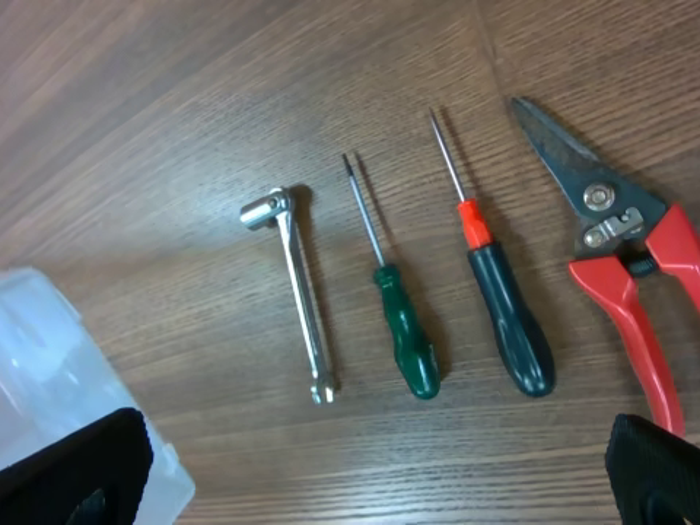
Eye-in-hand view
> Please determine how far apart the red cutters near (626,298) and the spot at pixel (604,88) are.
9.2 cm
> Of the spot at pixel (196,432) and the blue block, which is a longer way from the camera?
I don't see the blue block anywhere in the frame.
